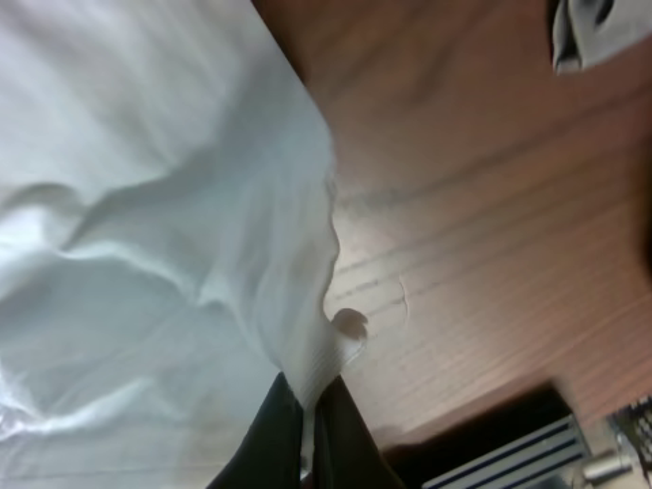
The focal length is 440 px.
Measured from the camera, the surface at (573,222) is 21.0 cm away.
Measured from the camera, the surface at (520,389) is 27.3 cm away.
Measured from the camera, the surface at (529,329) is 24.6 cm away.
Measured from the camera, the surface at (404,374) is 24.8 cm away.
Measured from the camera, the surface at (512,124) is 17.9 cm away.
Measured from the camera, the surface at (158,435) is 21.3 cm away.
